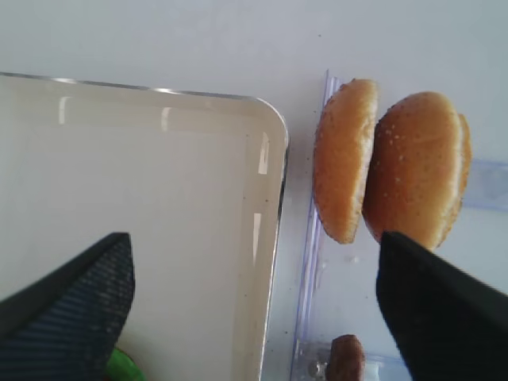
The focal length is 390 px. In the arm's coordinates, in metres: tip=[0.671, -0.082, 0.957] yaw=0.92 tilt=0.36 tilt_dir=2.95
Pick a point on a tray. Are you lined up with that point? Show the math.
Tray: pixel (180, 170)
Going straight down, the gripper lands at: (289, 199)
Offset right in the image ≈ -0.081 m
Offset up in the image ≈ 0.021 m
Image right, in the arm's axes = (cos(yaw), sin(yaw)) = (cos(0.92), sin(0.92)) = (0.606, 0.796)
Image up, in the arm's axes = (-sin(yaw), cos(yaw)) = (-0.796, 0.606)
Move = offset right × image right + offset up × image up = -0.081 × (0.606, 0.796) + 0.021 × (-0.796, 0.606) = (-0.066, -0.052) m
New position = tip + move = (0.671, -0.082) + (-0.066, -0.052) = (0.605, -0.134) m
Length of the move = √((-0.066)² + (-0.052)²) = 0.084 m
Lined up (within 0.02 m)? 0.084 ≥ 0.02, so no
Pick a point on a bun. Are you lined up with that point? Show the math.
Bun: pixel (344, 138)
Going straight down, the gripper lands at: (289, 199)
Offset right in the image ≈ 0.032 m
Offset up in the image ≈ 0.041 m
Image right, in the arm's axes = (cos(yaw), sin(yaw)) = (cos(0.92), sin(0.92)) = (0.606, 0.796)
Image up, in the arm's axes = (-sin(yaw), cos(yaw)) = (-0.796, 0.606)
Move = offset right × image right + offset up × image up = 0.032 × (0.606, 0.796) + 0.041 × (-0.796, 0.606) = (-0.013, 0.050) m
New position = tip + move = (0.671, -0.082) + (-0.013, 0.050) = (0.658, -0.032) m
Length of the move = √((-0.013)² + 0.050²) = 0.052 m
Lined up (within 0.02 m)? 0.052 ≥ 0.02, so no
